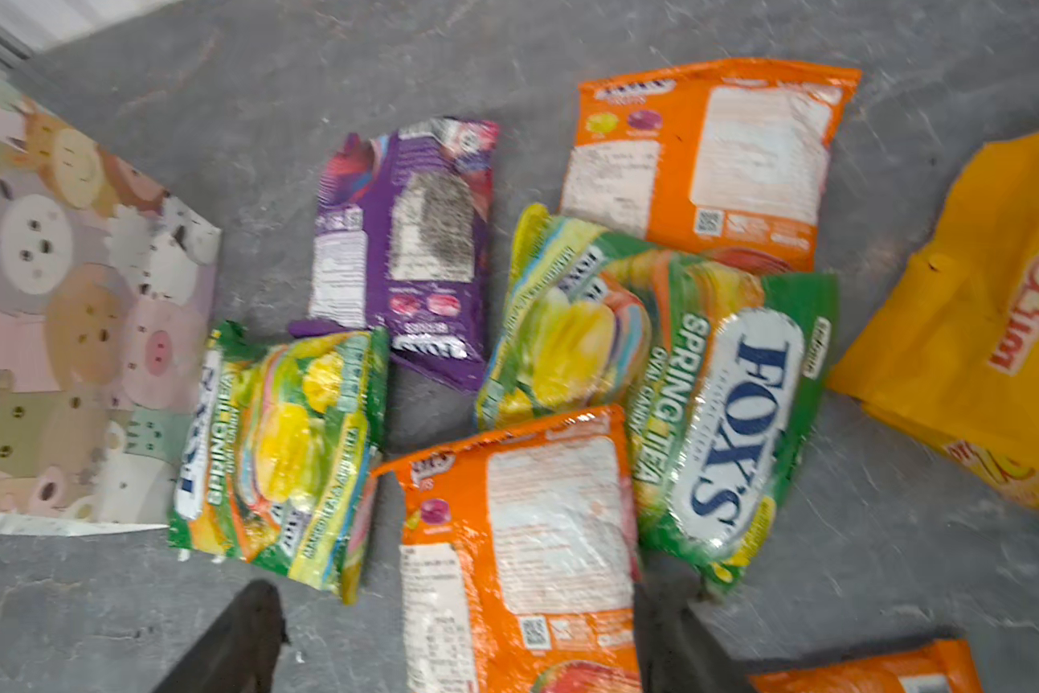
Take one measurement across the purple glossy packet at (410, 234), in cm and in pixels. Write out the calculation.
Real size ≈ 12.1 cm
Opposite edges: (390, 333), (434, 119)
Size in pixels = √((434 − 390)² + (333 − 119)²) = 218 px
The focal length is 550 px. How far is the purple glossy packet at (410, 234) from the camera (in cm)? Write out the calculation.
Depth = focal length × real size ÷ size in pixels = 550 × 12.1 ÷ 218 = 30.5 cm
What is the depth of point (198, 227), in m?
0.407
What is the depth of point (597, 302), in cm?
25.2
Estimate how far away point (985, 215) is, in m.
0.229
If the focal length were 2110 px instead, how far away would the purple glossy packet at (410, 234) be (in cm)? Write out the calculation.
Depth = focal length × real size ÷ size in pixels = 2110 × 12.1 ÷ 218 = 117.1 cm
